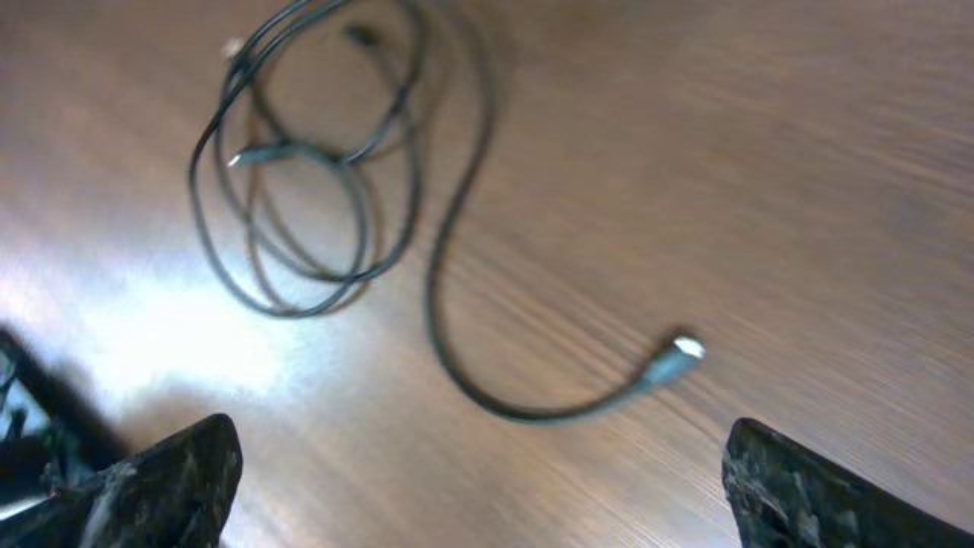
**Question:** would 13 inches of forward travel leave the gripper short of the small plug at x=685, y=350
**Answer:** No.

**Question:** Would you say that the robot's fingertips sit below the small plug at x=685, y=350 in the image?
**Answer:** Yes.

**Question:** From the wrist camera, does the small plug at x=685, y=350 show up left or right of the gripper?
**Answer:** Right.

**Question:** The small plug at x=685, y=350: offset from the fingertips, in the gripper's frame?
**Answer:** Right by 4.6 inches, then down by 3.5 inches, then forward by 6.7 inches.

